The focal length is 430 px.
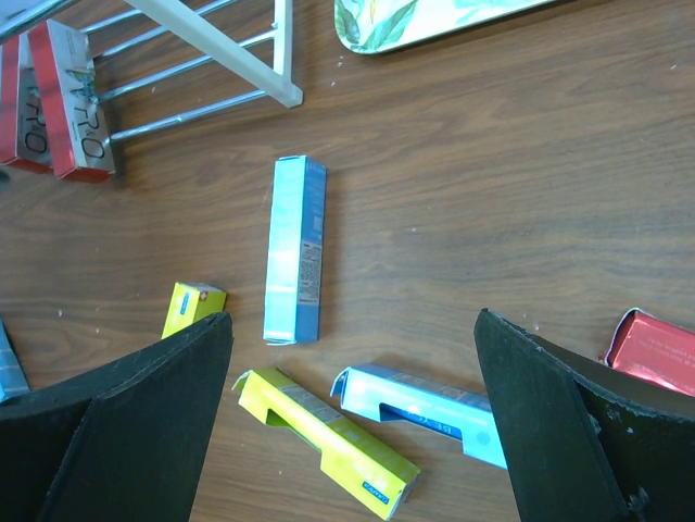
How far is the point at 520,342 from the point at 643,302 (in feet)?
0.719

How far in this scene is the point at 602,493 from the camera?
0.073 meters

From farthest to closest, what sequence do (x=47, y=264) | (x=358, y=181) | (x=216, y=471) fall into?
(x=47, y=264)
(x=216, y=471)
(x=358, y=181)

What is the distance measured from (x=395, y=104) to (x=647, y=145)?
19.3 cm

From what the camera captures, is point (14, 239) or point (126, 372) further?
point (14, 239)

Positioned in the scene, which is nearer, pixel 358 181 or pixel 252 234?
pixel 358 181

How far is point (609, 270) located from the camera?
28.6cm

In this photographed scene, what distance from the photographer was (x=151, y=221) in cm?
50.3

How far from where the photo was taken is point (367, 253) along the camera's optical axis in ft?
1.213

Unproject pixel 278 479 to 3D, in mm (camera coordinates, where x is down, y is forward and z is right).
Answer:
(193, 388, -71)

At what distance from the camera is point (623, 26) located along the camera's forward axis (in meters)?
0.296

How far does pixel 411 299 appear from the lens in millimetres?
348

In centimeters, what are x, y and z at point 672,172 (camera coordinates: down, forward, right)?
(-6.2, 27.4, 20.6)

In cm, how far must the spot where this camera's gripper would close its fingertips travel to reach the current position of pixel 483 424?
17.4

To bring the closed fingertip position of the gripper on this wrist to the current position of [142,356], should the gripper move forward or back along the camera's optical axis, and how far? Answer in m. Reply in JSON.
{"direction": "back", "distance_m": 0.050}

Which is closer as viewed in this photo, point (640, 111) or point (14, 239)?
point (640, 111)

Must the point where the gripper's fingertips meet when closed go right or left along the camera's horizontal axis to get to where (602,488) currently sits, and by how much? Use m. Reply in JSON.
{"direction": "right", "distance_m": 0.044}

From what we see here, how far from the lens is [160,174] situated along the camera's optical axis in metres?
0.505

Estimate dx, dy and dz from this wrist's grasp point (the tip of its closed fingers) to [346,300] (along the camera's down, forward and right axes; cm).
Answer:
(1.1, 22.5, -0.7)

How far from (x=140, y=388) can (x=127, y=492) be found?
20mm

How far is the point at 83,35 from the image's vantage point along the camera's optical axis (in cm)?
52.0

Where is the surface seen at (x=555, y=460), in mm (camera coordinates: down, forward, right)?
(41, 90, 43)

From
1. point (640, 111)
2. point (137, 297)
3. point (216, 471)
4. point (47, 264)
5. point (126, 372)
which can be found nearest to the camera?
point (126, 372)

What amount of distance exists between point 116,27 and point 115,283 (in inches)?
13.83

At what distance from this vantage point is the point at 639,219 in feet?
0.921

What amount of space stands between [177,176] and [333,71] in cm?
22.0

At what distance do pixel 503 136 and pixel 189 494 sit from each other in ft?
1.019
